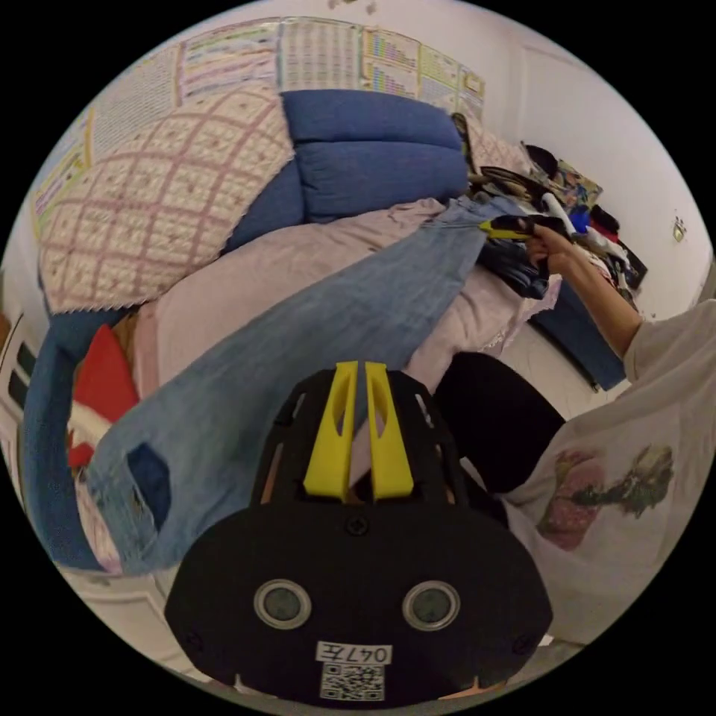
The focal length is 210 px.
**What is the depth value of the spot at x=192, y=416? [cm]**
24.9cm.

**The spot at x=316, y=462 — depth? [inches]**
2.7in.

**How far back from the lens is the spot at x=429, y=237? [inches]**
19.7in.

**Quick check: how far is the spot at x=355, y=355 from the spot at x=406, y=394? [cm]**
22.3cm.

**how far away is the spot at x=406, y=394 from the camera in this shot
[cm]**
9.8cm.

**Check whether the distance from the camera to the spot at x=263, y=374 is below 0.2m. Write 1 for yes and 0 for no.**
0

